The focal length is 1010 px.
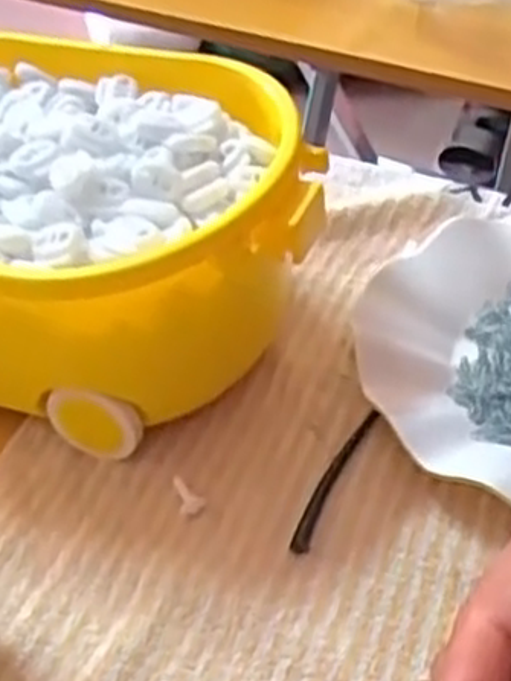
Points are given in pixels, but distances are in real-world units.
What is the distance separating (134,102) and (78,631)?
22.8 centimetres

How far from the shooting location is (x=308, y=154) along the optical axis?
16.20 inches

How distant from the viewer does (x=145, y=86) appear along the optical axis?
474 millimetres

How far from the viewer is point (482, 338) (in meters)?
0.45

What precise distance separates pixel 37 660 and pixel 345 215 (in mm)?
270

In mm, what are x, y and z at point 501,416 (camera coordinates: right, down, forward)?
(101, 31, 411)

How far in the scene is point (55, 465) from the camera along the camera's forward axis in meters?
0.43

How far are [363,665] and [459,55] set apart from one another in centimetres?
44.2

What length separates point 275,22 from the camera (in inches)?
28.34

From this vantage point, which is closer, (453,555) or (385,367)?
(453,555)

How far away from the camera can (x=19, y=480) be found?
0.43 metres

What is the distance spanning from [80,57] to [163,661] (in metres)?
0.28

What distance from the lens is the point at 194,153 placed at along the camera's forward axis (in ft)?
1.41

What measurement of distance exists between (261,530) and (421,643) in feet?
0.25

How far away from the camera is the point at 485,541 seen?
0.38 metres

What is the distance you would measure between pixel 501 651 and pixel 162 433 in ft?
0.66

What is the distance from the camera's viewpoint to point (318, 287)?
50.0 centimetres

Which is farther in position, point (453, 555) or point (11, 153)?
point (11, 153)

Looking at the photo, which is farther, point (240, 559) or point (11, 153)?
point (11, 153)

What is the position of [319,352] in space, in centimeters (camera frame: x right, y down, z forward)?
(2.9, 0.6, 45.7)

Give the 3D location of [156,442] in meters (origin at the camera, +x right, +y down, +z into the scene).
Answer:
(-0.041, 0.043, 0.427)
